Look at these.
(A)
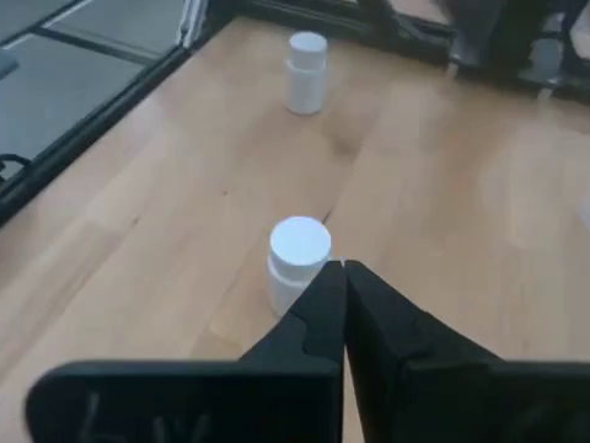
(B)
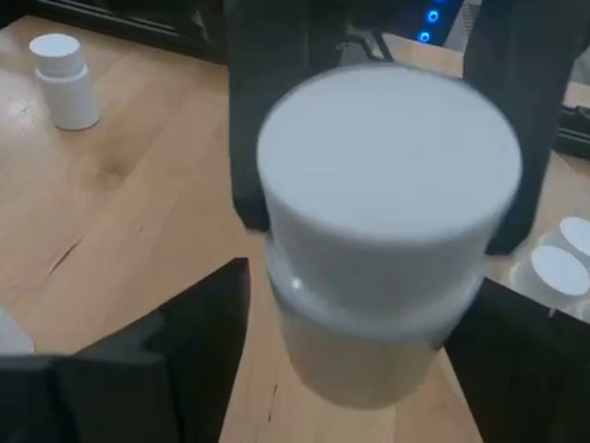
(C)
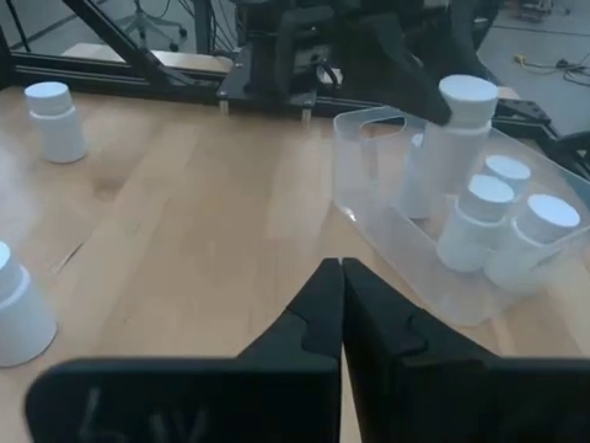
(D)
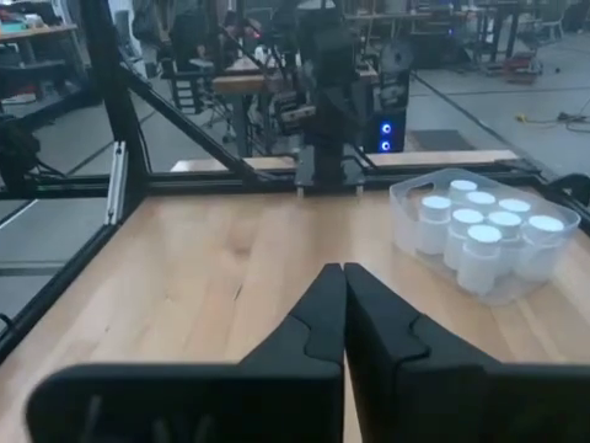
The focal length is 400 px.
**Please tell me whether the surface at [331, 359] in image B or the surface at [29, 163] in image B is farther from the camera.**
the surface at [29, 163] in image B

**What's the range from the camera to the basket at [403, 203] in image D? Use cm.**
53.9 cm

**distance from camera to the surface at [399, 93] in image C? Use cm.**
26.6 cm

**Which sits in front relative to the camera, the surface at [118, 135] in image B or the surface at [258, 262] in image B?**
the surface at [258, 262] in image B

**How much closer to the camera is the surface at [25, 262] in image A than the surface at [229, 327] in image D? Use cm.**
14.7 cm

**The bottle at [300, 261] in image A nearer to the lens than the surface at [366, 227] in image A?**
yes

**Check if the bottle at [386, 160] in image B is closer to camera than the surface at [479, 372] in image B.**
yes

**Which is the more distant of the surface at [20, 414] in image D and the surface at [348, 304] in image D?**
the surface at [20, 414] in image D

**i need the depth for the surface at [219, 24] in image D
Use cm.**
236.5 cm

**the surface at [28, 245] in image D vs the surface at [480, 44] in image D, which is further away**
the surface at [480, 44] in image D

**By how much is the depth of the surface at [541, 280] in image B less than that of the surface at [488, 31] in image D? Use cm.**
448.4 cm

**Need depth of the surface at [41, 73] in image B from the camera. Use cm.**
32.1 cm

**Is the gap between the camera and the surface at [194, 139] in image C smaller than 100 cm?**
yes

